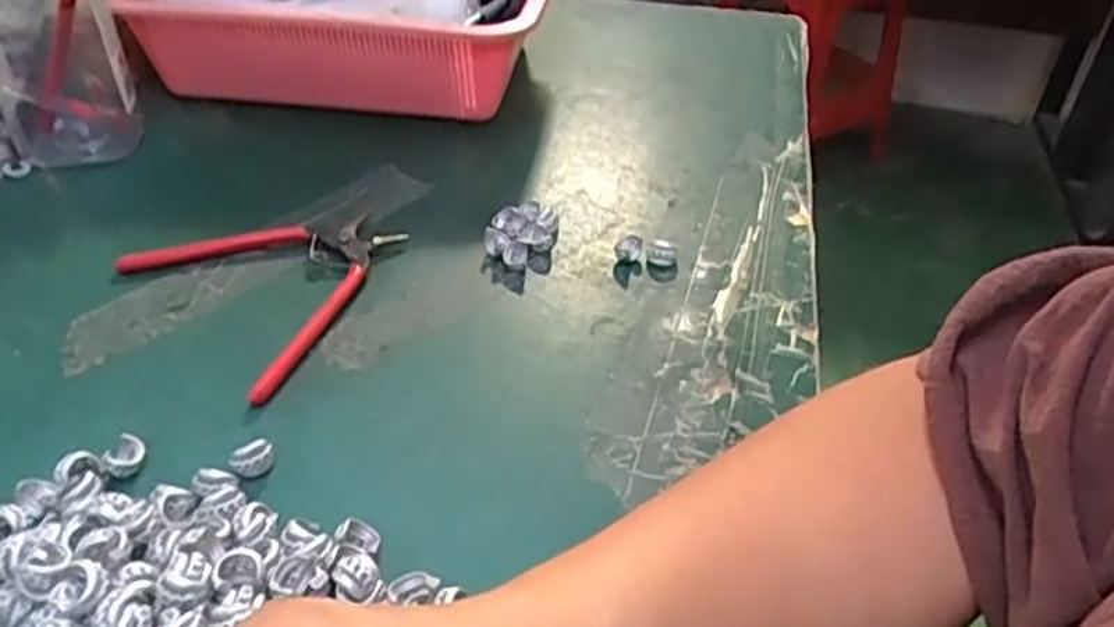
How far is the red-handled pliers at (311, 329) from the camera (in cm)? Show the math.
Edge pixels: (408, 236), (248, 400)
Real size across the line of sight ≈ 12.3 cm
Size in pixels = √((408 - 248)² + (400 - 236)²) = 229 px
Focal length ≈ 860 px
Distance from the camera = focal length × real size / size in pixels = 860 × 12.3 / 229 = 46.2 cm
